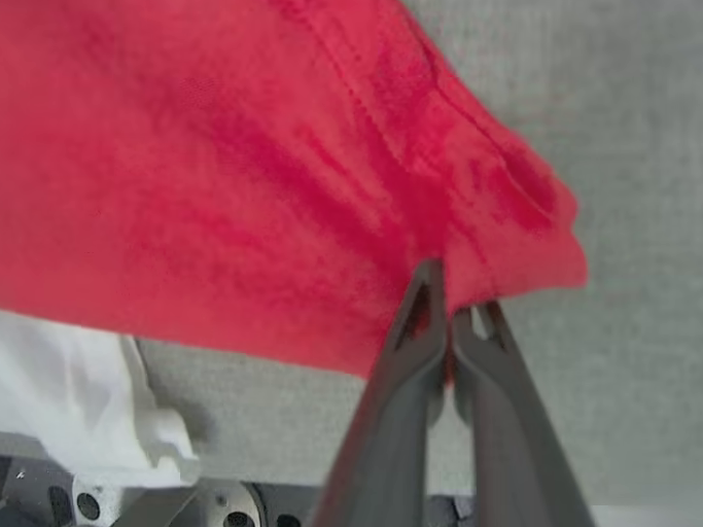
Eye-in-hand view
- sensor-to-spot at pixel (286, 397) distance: 149mm
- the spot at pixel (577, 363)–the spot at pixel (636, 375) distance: 14mm
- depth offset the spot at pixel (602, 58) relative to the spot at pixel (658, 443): -22mm
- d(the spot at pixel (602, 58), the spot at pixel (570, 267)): 45mm
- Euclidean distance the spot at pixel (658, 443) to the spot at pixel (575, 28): 102mm
